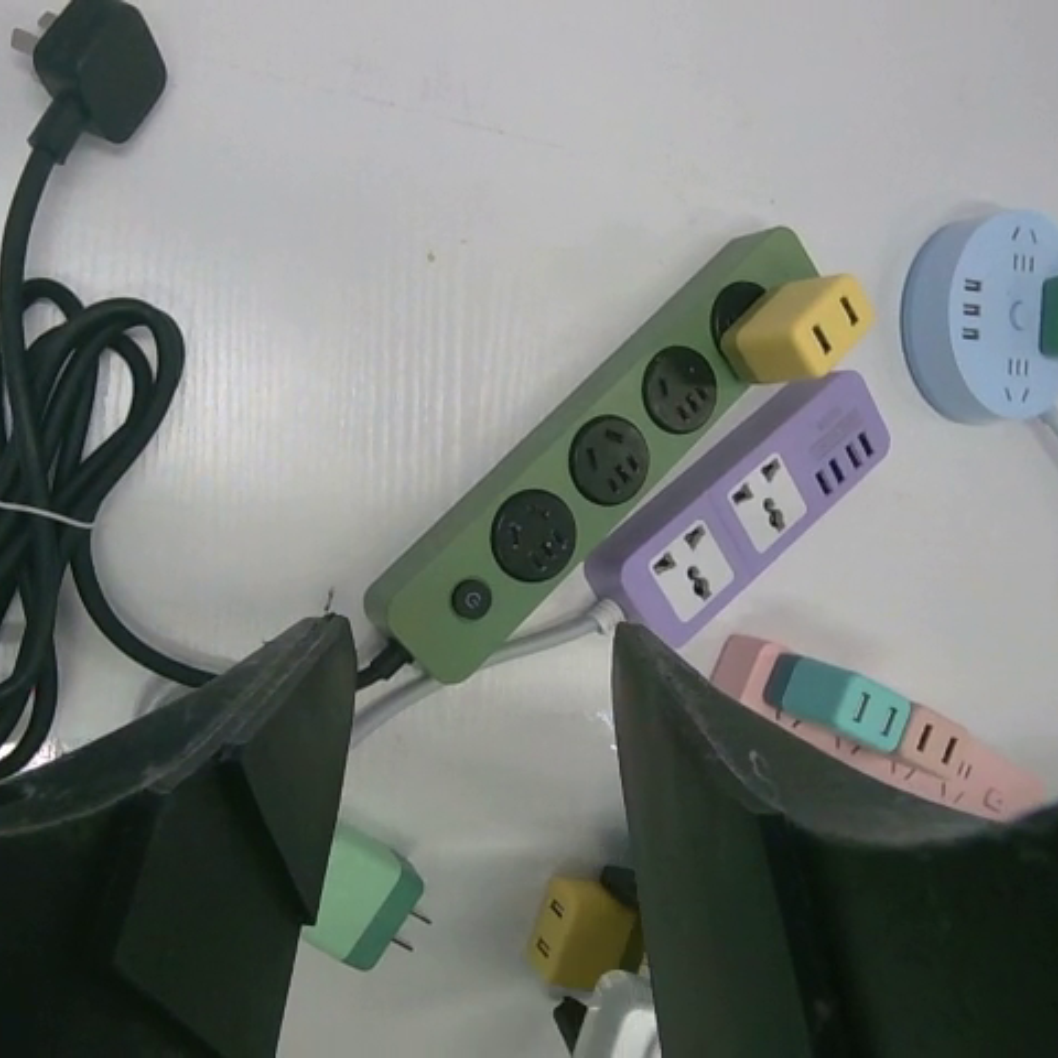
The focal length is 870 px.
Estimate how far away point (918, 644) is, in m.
0.47
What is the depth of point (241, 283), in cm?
31.5
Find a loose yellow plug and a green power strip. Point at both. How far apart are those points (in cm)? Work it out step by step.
Loose yellow plug: at (583, 955), depth: about 36.7 cm
Green power strip: at (596, 472), depth: about 34.5 cm
Difference across the image: about 20.5 cm
Depth difference = 36.7 - 34.5 = 2.2 cm
Distance = sqrt(difference across the image^2 + depth difference^2) = sqrt(20.5^2 + 2.2^2) = 20.6 cm
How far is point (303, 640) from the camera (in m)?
0.13
